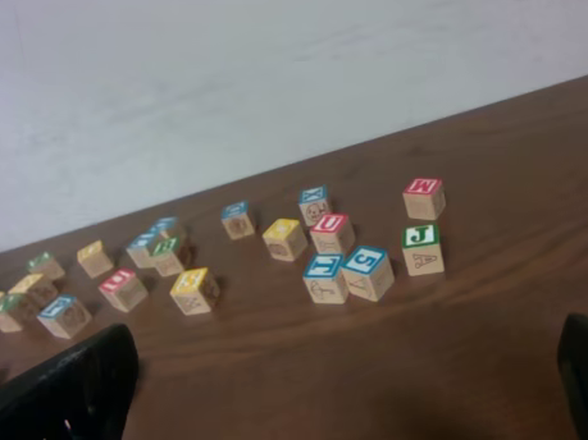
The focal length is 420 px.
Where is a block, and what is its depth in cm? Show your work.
Position in the image: (424, 196)
Edge pixels: (404, 198), (443, 198)
Size in the image = 443 - 404 = 39 px
Real size ≈ 3.8 cm
Depth = focal length * real size / size in the image = 420 * 3.8 / 39 = 40.9 cm
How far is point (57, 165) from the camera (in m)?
0.606
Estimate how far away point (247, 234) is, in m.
0.488
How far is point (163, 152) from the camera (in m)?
0.607
